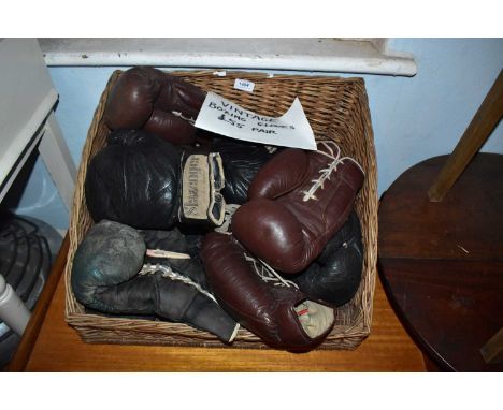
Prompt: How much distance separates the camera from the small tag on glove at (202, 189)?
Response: The small tag on glove at (202, 189) sits about 34.3in away.

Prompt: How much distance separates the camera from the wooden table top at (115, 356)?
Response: The wooden table top at (115, 356) sits about 38.4in away.

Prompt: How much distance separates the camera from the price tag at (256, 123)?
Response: The price tag at (256, 123) sits about 39.9in away.

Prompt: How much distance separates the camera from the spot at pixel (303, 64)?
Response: The spot at pixel (303, 64) sits about 41.2in away.

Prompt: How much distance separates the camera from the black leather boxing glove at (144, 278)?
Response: The black leather boxing glove at (144, 278) sits about 35.8in away.

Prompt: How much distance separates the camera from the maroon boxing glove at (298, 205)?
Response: The maroon boxing glove at (298, 205) sits about 36.2in away.

